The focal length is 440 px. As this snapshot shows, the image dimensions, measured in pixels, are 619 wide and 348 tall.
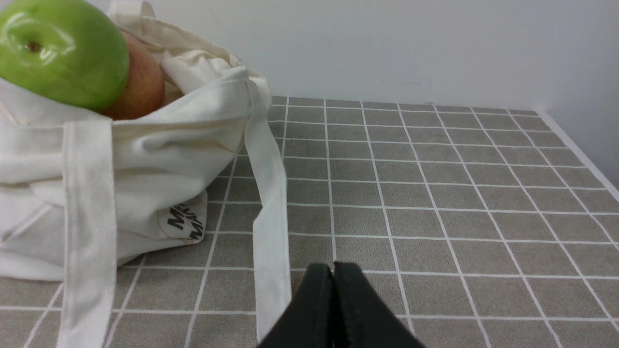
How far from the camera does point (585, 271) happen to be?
12.96 inches

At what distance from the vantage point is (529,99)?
0.546 m

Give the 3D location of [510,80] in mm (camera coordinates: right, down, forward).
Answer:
(242, -118, 529)

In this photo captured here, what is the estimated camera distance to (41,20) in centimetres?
25.8

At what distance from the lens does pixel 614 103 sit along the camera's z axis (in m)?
0.542

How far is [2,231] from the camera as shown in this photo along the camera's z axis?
25.0cm

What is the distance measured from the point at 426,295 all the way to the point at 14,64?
29.4cm

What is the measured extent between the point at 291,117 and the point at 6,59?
277 mm

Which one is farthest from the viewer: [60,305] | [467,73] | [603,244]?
[467,73]

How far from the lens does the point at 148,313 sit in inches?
10.43

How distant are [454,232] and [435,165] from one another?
3.91 inches

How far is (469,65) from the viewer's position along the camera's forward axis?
51.9 centimetres

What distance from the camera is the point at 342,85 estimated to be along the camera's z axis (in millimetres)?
536

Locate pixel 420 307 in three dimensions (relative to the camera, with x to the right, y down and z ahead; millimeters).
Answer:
(72, 84, 286)

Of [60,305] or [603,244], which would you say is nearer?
[60,305]

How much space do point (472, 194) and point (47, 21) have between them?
0.347 meters

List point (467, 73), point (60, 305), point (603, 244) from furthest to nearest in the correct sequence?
point (467, 73) → point (603, 244) → point (60, 305)

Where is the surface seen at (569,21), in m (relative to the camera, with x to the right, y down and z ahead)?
(0.285, -0.173, 0.483)

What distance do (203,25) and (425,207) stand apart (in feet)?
1.035

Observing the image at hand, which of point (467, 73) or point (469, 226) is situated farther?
point (467, 73)

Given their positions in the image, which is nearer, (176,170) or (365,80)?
(176,170)

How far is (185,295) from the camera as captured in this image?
0.915 ft

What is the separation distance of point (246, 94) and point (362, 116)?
0.231 m
